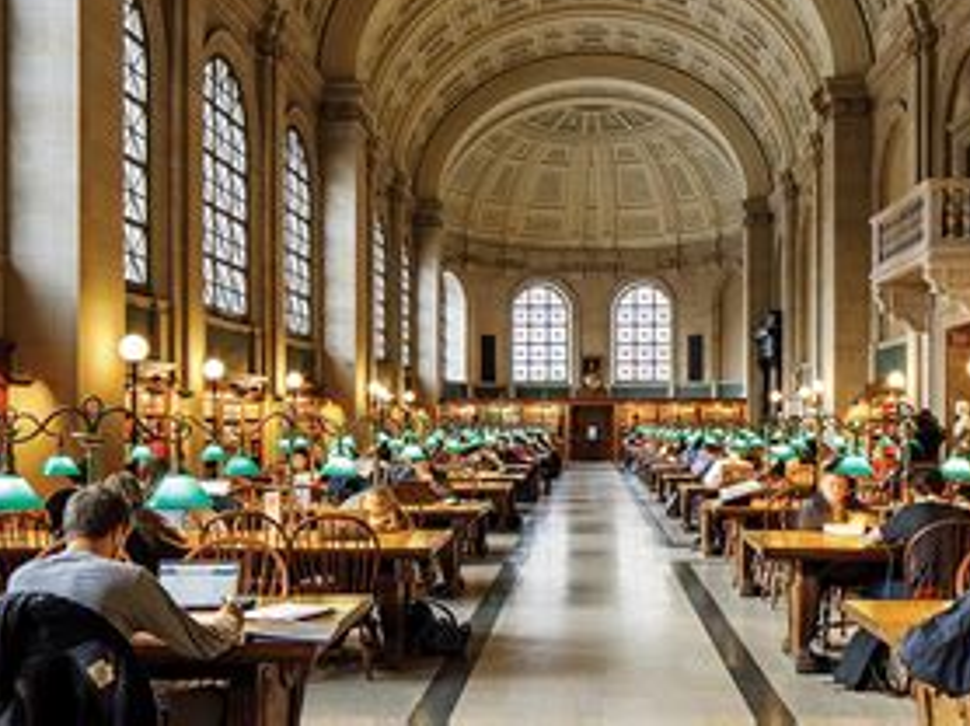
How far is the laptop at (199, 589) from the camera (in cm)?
572.9
